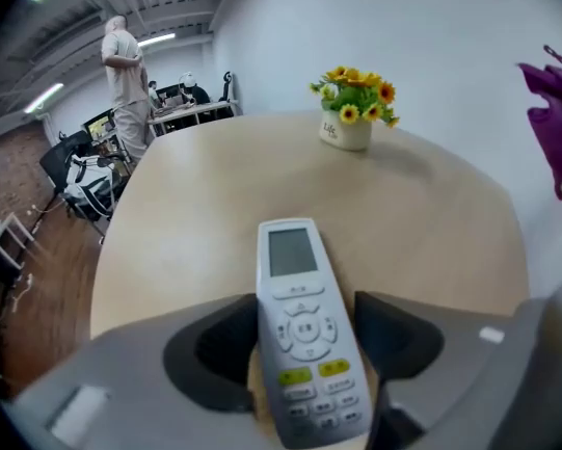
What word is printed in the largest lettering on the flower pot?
Life

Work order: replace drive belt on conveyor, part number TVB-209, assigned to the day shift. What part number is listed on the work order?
TVB-209

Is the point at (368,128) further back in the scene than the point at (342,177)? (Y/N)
Y

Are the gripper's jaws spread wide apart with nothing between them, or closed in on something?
Closed in on something

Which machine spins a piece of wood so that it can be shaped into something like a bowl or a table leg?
A lathe

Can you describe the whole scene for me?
A gripper is at a light wooden table in an office-like room, with a white remote control between its dark fingertips. A small pot of yellow and orange flowers sits farther back on the table near a pale wall. In the background, a person in light clothing stands near desks where others appear to be seated.

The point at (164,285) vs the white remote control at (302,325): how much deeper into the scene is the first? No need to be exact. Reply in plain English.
It's 4 cm farther away.

